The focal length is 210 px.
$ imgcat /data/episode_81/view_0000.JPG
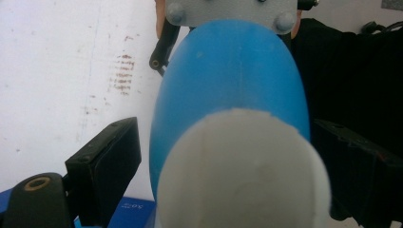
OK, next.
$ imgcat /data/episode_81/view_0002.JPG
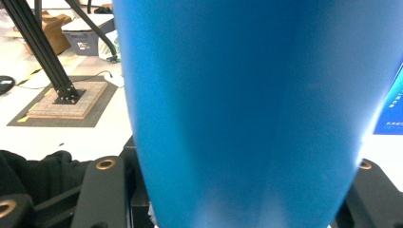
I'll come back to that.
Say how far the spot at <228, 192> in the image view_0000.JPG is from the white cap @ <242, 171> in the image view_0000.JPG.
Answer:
0.2 inches.
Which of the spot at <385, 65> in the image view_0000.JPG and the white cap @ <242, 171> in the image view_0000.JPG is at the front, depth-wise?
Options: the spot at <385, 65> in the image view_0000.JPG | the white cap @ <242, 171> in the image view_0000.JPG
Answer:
the white cap @ <242, 171> in the image view_0000.JPG
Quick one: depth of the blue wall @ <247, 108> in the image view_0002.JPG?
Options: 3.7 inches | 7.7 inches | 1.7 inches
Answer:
1.7 inches
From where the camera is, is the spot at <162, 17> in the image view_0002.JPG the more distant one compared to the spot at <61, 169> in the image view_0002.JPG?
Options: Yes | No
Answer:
No
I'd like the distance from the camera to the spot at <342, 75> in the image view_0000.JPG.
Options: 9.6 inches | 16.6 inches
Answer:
16.6 inches
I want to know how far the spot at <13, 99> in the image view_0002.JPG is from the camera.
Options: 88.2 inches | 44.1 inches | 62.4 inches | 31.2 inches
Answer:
62.4 inches
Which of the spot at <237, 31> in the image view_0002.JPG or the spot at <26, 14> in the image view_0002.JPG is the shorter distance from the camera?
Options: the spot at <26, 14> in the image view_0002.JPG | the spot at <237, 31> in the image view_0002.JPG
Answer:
the spot at <237, 31> in the image view_0002.JPG
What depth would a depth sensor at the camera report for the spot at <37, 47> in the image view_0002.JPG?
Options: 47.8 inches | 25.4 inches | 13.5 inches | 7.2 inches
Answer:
47.8 inches
